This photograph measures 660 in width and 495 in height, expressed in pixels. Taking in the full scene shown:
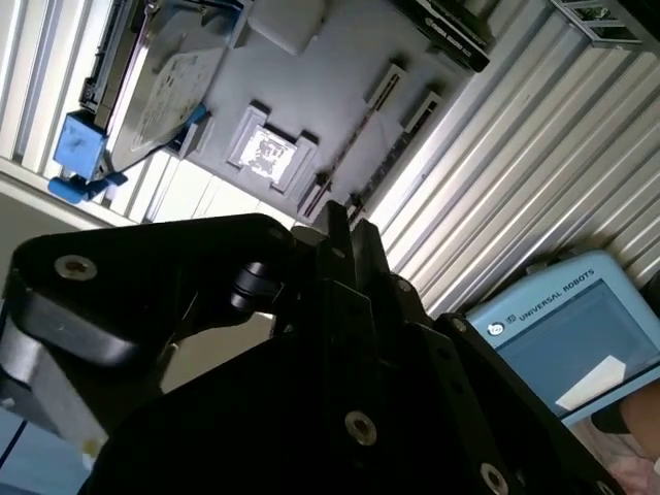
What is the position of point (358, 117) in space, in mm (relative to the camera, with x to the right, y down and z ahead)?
(24, -107, 336)

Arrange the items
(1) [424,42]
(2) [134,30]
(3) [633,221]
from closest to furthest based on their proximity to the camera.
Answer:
(2) [134,30] < (1) [424,42] < (3) [633,221]

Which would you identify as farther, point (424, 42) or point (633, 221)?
point (633, 221)

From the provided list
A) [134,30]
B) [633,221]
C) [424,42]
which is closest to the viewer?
[134,30]

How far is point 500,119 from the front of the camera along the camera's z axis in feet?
1.125

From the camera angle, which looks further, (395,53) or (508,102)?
(508,102)

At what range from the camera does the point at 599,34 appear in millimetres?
297

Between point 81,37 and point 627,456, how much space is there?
38.96 inches

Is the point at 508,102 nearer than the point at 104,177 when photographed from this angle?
No

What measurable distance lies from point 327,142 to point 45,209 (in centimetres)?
27.5

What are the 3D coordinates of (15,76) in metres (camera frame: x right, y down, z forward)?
(-0.254, -0.138, 0.328)

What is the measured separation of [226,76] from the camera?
32.0 centimetres

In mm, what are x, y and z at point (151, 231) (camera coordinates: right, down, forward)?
(-39, -3, 88)

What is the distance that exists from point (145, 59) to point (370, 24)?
0.183 m

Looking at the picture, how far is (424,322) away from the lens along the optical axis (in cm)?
10.9

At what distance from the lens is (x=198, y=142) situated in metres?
0.343

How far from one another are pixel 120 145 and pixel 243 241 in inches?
5.99

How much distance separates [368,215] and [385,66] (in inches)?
5.13

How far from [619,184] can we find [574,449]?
37.4cm

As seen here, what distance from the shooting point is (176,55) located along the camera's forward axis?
219mm

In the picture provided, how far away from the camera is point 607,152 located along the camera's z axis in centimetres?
35.7

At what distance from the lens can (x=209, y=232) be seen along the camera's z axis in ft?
0.315

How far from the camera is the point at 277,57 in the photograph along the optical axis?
1.030 ft
